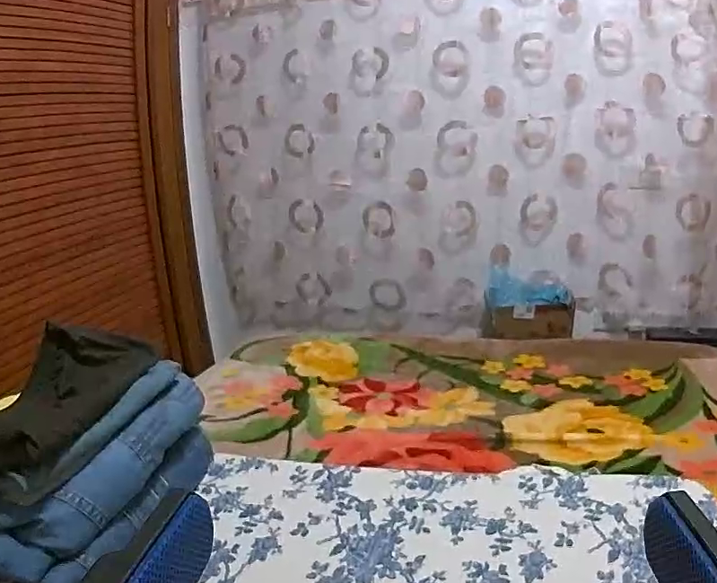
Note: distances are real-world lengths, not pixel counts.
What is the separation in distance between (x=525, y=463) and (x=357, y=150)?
1.599 meters

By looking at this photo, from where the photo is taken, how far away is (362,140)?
2.242 m

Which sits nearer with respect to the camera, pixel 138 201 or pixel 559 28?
pixel 138 201

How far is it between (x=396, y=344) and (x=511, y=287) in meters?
0.688

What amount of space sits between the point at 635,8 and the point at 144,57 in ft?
5.606

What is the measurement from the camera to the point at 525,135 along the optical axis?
2.020 m

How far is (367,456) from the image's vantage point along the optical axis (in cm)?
106.1

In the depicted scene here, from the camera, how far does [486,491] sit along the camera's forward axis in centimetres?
51.5

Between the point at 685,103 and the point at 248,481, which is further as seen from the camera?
the point at 685,103

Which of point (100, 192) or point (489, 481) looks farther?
point (100, 192)

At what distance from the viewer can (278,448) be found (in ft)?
3.634

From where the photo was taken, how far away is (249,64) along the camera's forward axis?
91.47 inches

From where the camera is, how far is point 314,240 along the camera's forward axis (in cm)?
242.6

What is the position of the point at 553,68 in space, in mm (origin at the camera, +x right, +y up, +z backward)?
(711, 863, -1918)

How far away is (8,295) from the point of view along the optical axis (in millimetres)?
1025

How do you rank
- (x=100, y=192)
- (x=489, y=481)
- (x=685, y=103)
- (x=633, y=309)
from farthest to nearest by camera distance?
(x=633, y=309), (x=685, y=103), (x=100, y=192), (x=489, y=481)

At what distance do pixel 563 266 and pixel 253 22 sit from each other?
169.6 cm

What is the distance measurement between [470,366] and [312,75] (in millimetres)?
1456

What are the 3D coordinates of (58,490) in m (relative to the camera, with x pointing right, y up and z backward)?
(-0.294, -0.179, -0.457)

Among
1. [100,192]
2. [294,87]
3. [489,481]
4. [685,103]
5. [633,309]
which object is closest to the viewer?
[489,481]

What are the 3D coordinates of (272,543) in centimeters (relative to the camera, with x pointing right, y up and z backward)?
(-8.4, -22.8, -47.4)

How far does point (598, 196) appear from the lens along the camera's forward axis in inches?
77.59

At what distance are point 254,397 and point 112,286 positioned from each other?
47.2 cm
